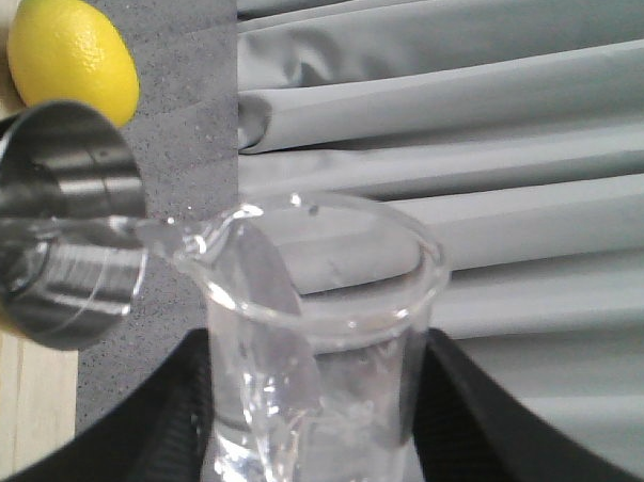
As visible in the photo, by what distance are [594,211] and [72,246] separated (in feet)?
1.869

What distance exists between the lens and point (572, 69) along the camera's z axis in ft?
1.990

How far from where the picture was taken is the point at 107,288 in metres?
0.117

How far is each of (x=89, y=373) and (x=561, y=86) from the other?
58.2 cm

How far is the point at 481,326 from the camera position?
22.68 inches

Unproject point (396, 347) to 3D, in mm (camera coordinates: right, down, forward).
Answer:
(14, 20, 98)

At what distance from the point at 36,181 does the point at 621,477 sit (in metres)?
0.118

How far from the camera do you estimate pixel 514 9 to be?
65.3 centimetres

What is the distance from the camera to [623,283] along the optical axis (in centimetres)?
56.9

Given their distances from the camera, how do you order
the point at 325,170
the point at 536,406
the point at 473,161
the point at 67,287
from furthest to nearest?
the point at 325,170 → the point at 473,161 → the point at 536,406 → the point at 67,287

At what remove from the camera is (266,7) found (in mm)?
757

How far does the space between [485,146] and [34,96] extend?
508 mm

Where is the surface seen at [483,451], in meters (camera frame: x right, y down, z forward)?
(0.023, 0.030, 0.075)

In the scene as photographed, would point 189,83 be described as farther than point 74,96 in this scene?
Yes

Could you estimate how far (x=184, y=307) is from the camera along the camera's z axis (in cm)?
51.5

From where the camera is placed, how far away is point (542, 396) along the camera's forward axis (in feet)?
1.802

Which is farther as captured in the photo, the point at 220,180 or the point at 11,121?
the point at 220,180

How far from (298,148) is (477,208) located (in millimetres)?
254

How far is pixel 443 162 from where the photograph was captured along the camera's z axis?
2.051ft

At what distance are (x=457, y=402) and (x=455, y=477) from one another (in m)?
0.013

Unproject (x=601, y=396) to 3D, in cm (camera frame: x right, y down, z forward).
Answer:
(27.9, 15.5, 53.3)

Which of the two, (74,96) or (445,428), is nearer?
(445,428)

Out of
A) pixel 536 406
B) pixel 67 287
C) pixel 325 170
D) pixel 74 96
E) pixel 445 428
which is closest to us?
pixel 445 428
